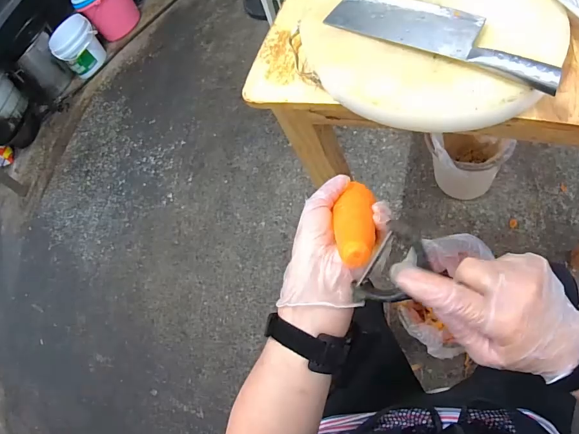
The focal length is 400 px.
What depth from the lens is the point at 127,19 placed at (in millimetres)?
1746

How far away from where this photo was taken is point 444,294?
0.786 ft

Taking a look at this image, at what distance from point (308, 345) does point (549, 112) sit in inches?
14.90

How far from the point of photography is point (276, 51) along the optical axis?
553 mm

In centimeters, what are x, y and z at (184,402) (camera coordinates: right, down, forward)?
(-34.0, 55.6, 108.4)

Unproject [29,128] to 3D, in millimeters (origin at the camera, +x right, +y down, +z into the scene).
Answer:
(-1213, -348, 1491)

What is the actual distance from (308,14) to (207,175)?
95.8 centimetres

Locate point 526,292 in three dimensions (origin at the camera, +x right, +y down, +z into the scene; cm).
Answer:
(15.5, 5.5, 22.9)

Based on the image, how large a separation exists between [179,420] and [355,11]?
113.6 cm

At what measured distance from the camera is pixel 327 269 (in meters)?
0.334

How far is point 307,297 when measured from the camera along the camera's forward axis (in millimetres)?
331

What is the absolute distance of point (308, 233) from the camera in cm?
35.0

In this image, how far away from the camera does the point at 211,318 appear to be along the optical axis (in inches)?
46.93

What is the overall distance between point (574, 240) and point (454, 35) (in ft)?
3.094

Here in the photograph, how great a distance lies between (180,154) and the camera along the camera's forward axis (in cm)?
145.7

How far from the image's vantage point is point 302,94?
50.2 centimetres
